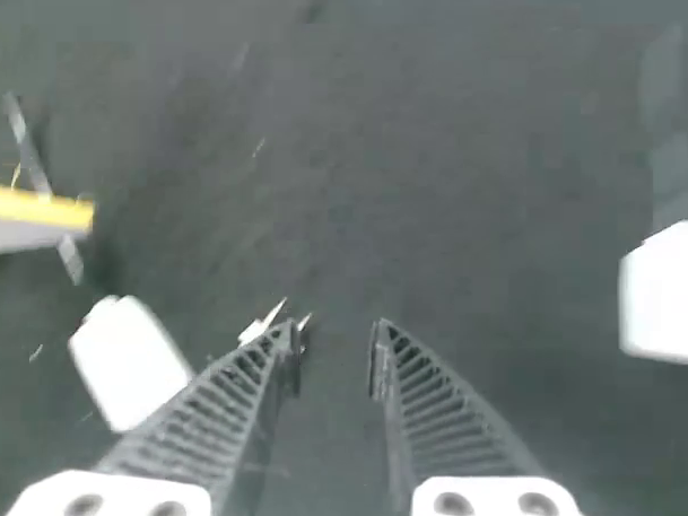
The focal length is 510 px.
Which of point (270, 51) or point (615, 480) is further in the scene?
point (270, 51)

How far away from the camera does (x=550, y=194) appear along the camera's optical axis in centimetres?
23.2

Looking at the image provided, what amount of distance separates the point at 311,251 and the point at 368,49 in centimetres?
10.9

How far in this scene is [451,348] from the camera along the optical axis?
0.215 m

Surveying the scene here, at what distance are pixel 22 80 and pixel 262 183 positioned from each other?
14.0 centimetres

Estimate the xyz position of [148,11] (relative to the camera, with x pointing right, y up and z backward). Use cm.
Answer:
(-10.3, 13.0, -26.9)

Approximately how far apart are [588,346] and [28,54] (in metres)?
0.305

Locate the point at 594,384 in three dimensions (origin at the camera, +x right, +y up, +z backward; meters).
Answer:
(0.101, -0.051, -0.209)

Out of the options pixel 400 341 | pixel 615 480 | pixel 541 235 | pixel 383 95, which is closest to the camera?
pixel 400 341

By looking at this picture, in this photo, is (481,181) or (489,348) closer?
(489,348)

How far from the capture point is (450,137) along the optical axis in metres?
0.242

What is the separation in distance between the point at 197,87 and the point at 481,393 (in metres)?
0.196

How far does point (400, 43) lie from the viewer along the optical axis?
25.7 cm

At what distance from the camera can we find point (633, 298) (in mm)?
218

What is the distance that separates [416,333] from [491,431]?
0.128 meters

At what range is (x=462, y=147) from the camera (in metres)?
0.240

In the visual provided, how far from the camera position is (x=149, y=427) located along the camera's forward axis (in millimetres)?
89

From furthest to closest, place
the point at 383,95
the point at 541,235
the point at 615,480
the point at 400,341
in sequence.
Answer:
the point at 383,95 > the point at 541,235 > the point at 615,480 > the point at 400,341

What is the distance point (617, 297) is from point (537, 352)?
42 millimetres

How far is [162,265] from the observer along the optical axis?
0.231 meters

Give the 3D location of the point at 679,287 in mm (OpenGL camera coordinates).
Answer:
(141, -12, -217)

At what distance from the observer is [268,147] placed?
244mm

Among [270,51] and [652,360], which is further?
[270,51]
